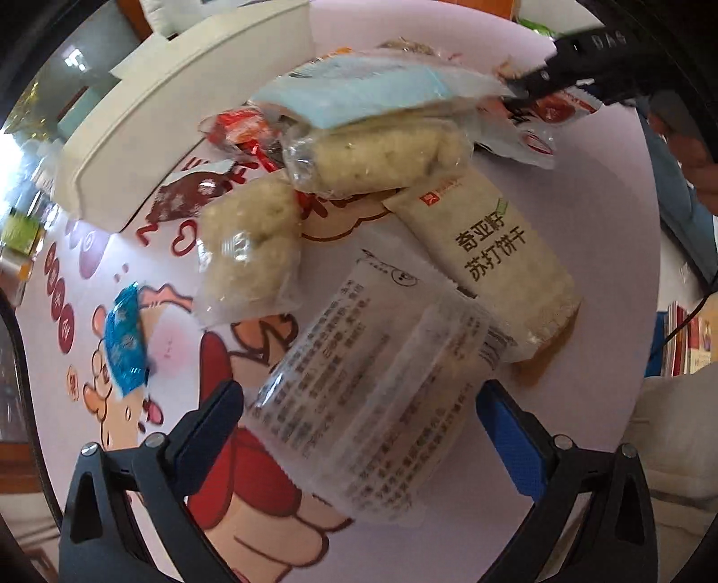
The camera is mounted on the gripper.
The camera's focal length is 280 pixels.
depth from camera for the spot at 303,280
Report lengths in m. Approx. 0.153 m
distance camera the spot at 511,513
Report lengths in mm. Approx. 105 mm
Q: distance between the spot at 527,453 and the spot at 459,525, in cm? Approx. 9.1 cm
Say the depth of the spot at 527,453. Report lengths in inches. Approx. 2.4 in
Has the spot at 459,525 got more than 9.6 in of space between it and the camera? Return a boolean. False
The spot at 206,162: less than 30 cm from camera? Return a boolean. True
